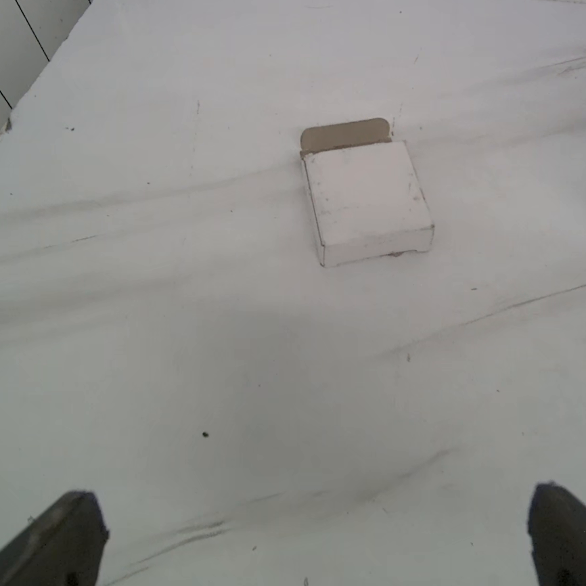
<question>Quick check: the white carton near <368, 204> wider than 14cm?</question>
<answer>No.</answer>
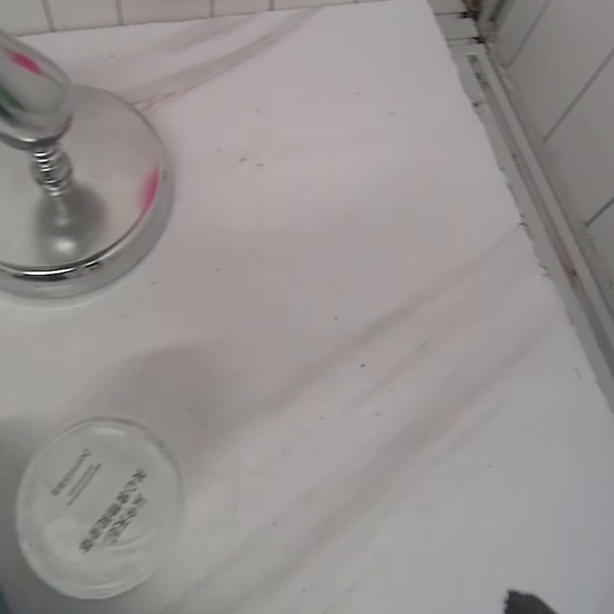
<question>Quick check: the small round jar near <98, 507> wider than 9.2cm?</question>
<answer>No.</answer>
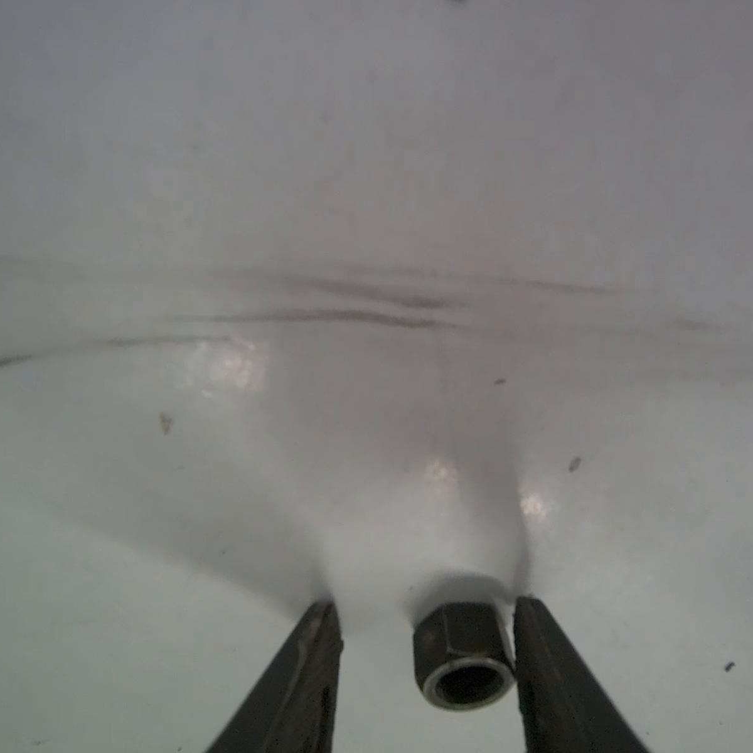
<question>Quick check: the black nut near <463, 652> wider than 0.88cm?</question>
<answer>Yes.</answer>
